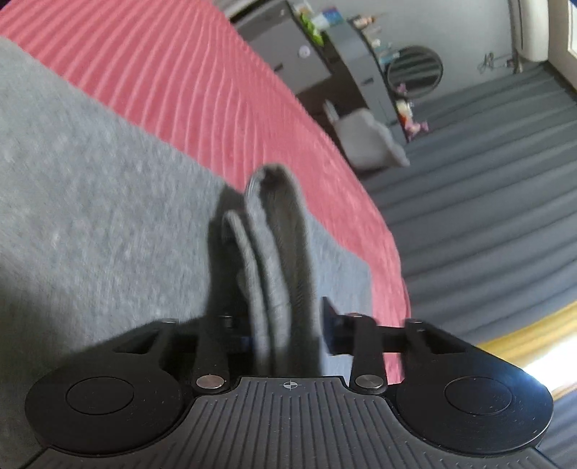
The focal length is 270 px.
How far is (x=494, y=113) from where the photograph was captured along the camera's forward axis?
1.360 meters

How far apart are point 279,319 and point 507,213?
1659mm

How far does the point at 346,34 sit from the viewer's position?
1.187m

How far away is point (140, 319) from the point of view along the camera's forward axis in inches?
3.66

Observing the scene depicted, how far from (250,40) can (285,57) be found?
0.203m

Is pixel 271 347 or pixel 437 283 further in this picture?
pixel 437 283

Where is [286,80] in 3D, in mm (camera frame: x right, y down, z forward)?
(-8, -848, 1292)

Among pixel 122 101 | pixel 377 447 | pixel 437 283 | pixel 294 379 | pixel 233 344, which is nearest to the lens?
pixel 377 447

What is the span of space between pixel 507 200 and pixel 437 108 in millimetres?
886

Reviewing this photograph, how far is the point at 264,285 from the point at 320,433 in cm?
8.0

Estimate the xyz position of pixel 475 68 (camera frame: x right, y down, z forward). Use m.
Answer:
(1.430, -1.294, 1.384)

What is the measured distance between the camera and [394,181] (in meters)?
1.693

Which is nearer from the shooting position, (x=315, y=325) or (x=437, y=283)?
(x=315, y=325)

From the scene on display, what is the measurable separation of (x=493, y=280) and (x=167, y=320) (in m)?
1.544

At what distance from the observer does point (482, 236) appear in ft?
4.034

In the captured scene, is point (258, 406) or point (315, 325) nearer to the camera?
point (258, 406)

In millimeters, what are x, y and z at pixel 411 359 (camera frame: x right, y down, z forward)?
(37, 36, 69)

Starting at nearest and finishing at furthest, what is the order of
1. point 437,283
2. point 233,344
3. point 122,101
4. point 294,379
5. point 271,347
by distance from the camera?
1. point 294,379
2. point 233,344
3. point 271,347
4. point 122,101
5. point 437,283

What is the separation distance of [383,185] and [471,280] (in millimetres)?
862

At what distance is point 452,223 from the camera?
4.457 feet

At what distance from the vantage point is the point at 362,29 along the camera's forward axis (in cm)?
124.2

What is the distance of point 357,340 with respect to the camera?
0.274ft

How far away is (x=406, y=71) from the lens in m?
1.520
